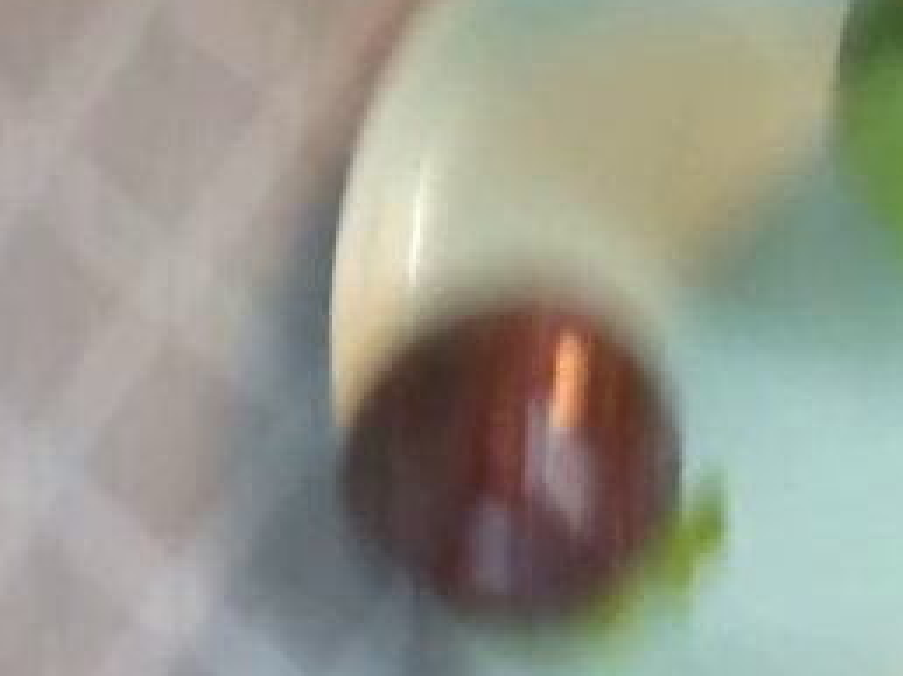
Operator: Does the dark red speckled fruit @ (516, 453) measure under 2 inches across? Answer yes or no.
Robot: no
Operator: How must the dark red speckled fruit @ (516, 453) translate in the camera frame (left/right, up/down, forward/back) to arrive where the plate @ (600, 117) is?
Robot: right by 0.6 inches; up by 2.7 inches; forward by 1.7 inches
